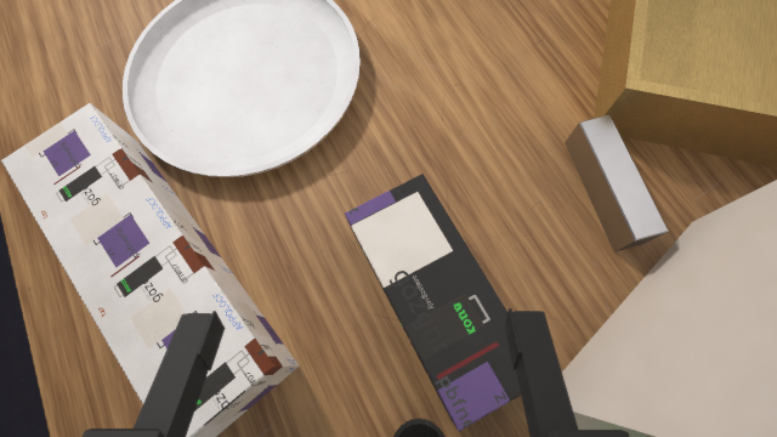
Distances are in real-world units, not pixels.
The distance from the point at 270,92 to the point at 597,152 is 24.7cm.
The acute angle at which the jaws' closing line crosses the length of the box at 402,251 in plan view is 62°.
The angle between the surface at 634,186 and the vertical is 90°.
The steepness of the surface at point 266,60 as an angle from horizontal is 0°.
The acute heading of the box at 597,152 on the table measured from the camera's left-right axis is 75°.
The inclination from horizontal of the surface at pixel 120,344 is 0°.
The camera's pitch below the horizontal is 71°.
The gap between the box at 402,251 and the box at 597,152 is 9.4cm.
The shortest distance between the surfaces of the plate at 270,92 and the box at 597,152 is 16.1cm.
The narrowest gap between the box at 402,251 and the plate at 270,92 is 6.5cm.
